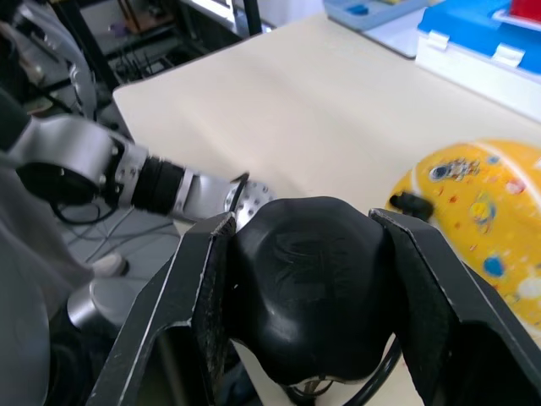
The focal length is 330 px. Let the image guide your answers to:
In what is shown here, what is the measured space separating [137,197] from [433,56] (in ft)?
1.729

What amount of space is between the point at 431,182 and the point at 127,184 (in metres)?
0.271

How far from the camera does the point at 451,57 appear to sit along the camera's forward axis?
531 millimetres

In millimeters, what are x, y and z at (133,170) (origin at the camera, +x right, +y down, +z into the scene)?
(-133, -29, 322)

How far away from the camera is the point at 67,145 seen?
290mm

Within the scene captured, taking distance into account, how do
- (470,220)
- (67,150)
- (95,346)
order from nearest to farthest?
(470,220), (67,150), (95,346)

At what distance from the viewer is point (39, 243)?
0.853 m

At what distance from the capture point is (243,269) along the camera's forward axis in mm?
80

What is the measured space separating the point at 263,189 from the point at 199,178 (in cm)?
6.9

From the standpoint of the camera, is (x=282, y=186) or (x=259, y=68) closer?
(x=282, y=186)

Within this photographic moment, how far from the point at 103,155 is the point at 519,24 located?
0.579m

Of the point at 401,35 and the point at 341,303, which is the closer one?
the point at 341,303

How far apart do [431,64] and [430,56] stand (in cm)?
1.4

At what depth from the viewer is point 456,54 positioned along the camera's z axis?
522 mm

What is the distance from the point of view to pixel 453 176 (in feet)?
0.832

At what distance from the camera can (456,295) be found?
0.060 m

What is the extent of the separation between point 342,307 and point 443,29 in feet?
1.970

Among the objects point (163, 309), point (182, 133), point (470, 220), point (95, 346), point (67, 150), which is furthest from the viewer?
point (182, 133)

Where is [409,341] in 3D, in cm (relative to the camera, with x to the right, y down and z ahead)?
(3.1, 3.2, 7.4)

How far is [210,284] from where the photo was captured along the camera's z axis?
0.071 metres

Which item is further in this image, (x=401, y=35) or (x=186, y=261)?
(x=401, y=35)

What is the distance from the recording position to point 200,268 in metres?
0.068

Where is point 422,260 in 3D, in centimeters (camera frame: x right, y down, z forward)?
(3.1, 1.2, 6.8)
